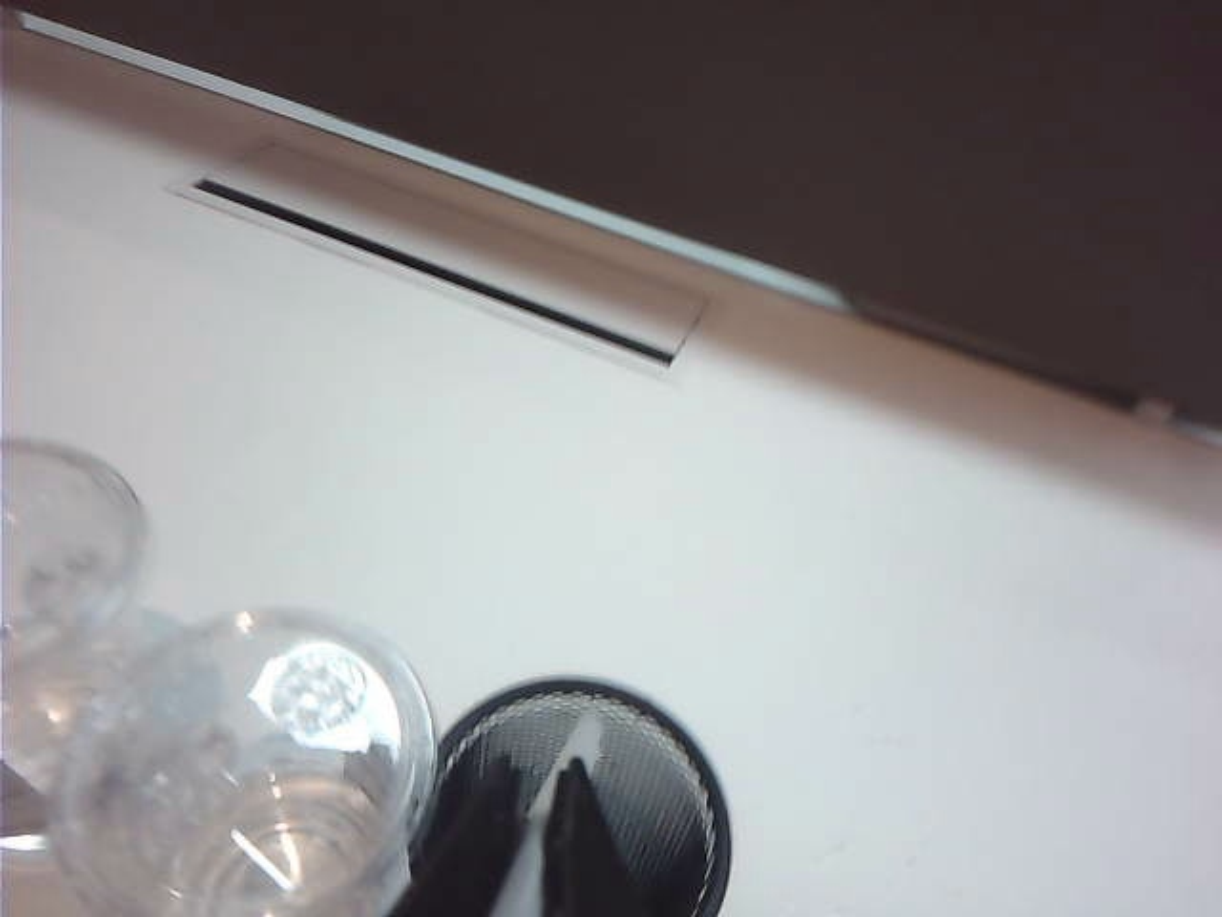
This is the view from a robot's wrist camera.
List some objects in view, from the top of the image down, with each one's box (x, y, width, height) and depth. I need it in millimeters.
1. clear glass cup: [0, 439, 145, 354], 246 mm
2. clear glass cup: [52, 609, 383, 308], 230 mm

